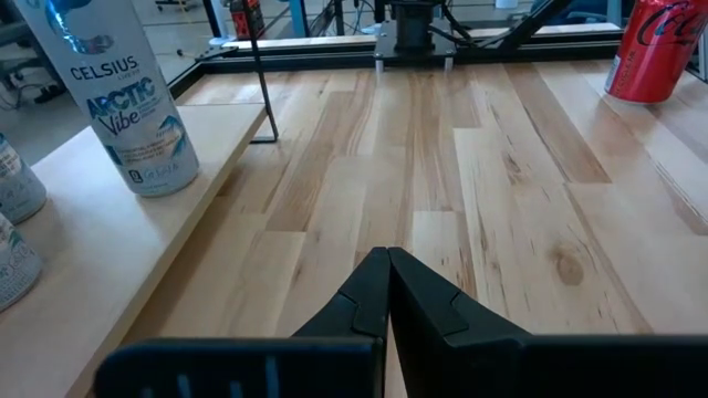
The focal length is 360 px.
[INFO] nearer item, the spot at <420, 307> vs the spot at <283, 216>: The spot at <420, 307>.
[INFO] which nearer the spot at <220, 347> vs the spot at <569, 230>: The spot at <220, 347>.
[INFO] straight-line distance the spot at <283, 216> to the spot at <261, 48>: 18.1 inches.
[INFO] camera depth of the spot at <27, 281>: 8.4 inches.
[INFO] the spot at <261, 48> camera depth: 25.7 inches.
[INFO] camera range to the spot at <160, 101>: 9.7 inches.
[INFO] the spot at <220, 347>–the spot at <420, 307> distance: 1.7 inches.
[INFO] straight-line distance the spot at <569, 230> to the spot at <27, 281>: 14.6 inches.
